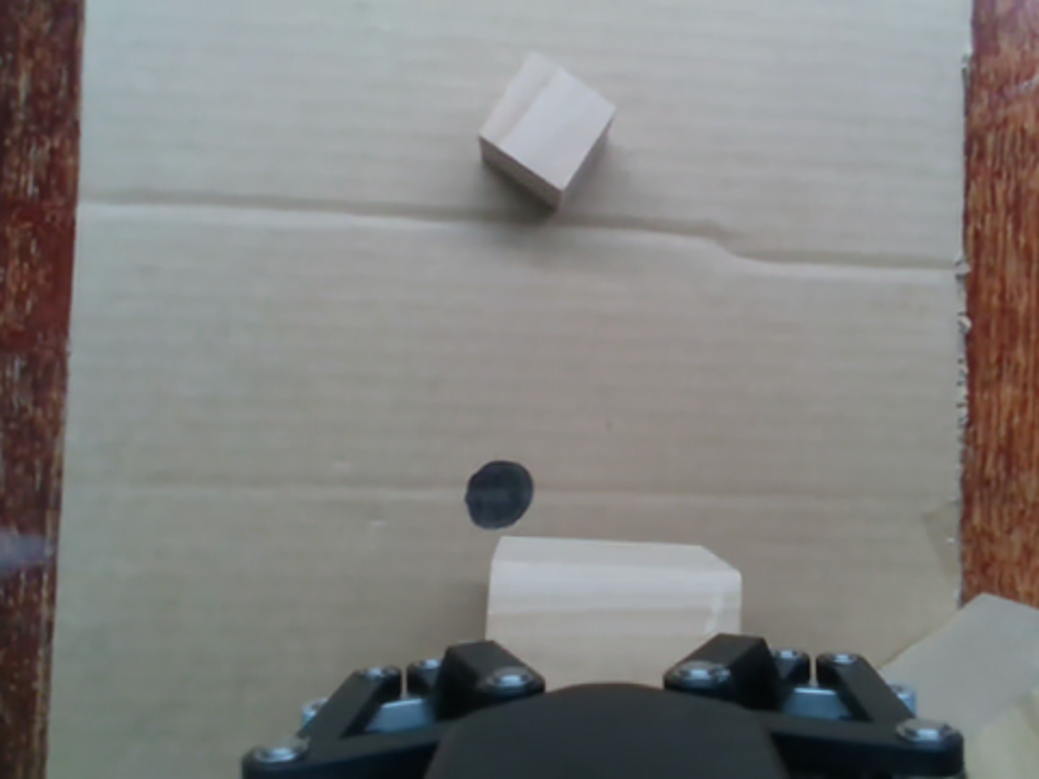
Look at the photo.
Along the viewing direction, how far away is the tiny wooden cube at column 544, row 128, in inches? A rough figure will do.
From the lens, the tiny wooden cube at column 544, row 128 is about 11 inches away.
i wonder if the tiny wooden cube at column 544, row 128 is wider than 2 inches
nope
